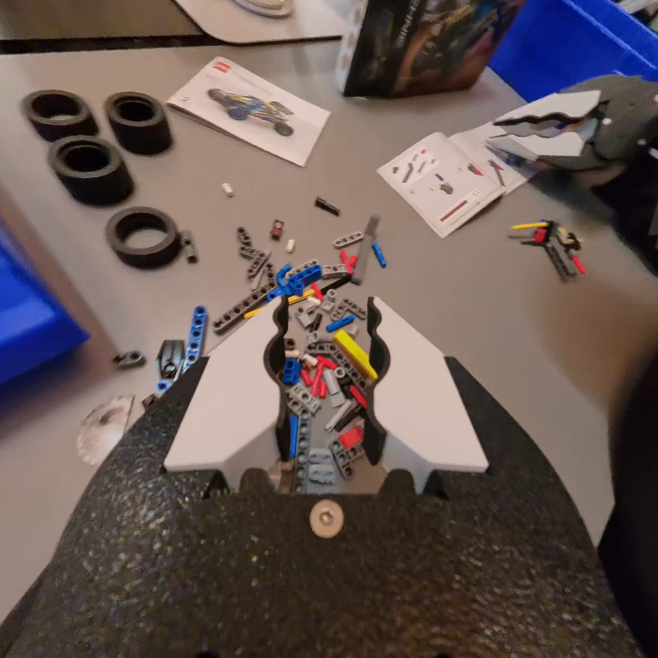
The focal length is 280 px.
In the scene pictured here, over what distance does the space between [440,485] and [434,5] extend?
44.8cm

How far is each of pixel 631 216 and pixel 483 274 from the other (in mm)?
270

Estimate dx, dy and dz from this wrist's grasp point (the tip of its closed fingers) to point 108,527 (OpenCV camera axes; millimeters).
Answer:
(-42, 52, -101)

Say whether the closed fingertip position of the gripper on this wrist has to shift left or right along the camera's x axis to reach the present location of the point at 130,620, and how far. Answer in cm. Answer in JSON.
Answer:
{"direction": "left", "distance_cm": 2.8}

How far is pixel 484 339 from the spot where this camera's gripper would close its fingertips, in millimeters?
165

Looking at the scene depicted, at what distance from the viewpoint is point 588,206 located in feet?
1.253

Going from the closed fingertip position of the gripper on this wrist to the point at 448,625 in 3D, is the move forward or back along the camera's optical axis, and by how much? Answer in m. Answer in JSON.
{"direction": "back", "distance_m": 0.114}

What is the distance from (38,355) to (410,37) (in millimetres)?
440

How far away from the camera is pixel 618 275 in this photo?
13.17 inches

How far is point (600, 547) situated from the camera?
214 millimetres

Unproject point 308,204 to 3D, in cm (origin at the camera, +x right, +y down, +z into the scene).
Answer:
(-1.9, -11.5, 25.3)

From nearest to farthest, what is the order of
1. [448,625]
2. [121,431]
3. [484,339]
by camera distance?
[448,625] < [121,431] < [484,339]

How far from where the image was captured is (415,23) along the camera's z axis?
0.295 m

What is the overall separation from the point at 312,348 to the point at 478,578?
158 mm

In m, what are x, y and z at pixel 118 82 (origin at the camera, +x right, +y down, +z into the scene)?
(-0.192, -0.224, 0.251)

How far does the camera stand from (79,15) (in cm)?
27.3

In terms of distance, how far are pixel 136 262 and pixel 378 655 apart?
0.218 meters

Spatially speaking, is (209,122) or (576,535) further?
(209,122)

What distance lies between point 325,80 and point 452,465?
440mm

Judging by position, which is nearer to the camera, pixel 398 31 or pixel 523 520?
pixel 523 520

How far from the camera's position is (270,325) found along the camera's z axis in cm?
11.0

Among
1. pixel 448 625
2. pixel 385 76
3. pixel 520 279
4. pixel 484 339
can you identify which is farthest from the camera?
pixel 385 76

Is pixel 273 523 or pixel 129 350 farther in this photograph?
pixel 129 350

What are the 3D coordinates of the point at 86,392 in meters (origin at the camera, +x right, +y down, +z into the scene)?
(-0.135, 0.036, 0.154)

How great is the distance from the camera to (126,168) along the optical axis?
20.3 cm

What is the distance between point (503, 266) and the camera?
0.287 metres

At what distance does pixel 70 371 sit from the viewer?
15.5cm
